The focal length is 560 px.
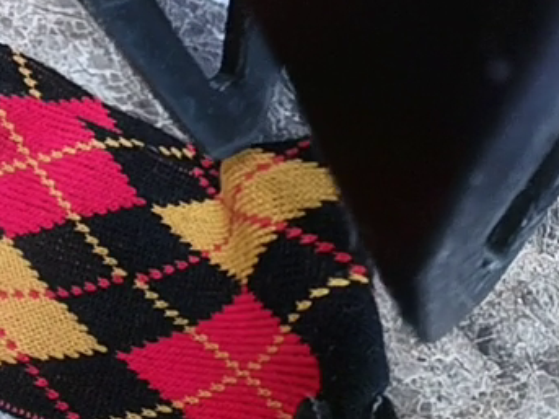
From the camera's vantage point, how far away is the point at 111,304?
0.126 m

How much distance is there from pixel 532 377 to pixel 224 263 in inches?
4.73

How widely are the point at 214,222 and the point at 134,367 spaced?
4.1 cm

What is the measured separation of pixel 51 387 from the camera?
11.5 cm

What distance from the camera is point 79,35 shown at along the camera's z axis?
154 millimetres

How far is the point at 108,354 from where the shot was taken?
122 millimetres

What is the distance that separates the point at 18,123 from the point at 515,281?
16.8 centimetres

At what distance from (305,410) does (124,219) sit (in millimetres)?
66

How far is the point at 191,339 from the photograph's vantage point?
12.7 centimetres

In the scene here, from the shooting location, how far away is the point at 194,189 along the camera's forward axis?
0.141m

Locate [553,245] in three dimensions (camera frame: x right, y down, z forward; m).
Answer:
(0.106, 0.016, 0.200)

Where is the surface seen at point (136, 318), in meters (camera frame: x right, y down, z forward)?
(-0.033, 0.026, 0.126)

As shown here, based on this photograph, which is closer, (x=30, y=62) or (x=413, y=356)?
(x=30, y=62)

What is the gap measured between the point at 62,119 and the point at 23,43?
3.5 cm

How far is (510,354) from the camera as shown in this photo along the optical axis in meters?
0.178

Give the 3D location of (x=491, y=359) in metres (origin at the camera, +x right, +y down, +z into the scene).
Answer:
(0.070, 0.052, 0.174)

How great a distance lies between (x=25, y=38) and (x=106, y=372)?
3.81 inches

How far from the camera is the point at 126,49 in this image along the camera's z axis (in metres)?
0.084

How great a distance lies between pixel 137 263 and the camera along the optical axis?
0.131 meters
